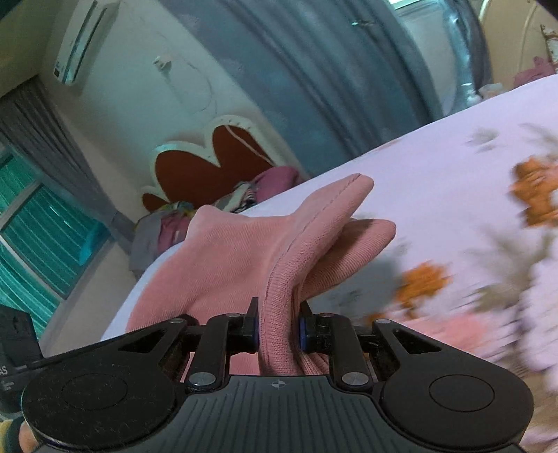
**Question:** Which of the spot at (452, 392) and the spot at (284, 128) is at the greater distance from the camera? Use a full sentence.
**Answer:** Of the spot at (452, 392) and the spot at (284, 128), the more distant from the viewpoint is the spot at (284, 128).

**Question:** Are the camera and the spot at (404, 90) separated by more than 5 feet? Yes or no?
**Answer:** no

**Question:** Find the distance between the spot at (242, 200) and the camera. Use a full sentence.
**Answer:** In camera coordinates, the spot at (242, 200) has a depth of 4.7 feet.

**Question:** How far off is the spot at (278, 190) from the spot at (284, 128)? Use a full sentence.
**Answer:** distance from the spot at (284, 128) to the spot at (278, 190) is roughly 1.1 feet

